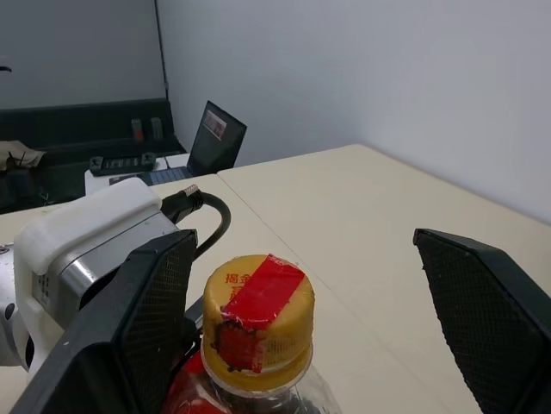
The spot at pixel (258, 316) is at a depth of 3.0 in.
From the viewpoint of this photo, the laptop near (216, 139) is 37.8 in away.
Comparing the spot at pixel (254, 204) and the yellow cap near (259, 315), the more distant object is the spot at pixel (254, 204).
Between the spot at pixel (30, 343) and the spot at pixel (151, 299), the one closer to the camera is the spot at pixel (151, 299).
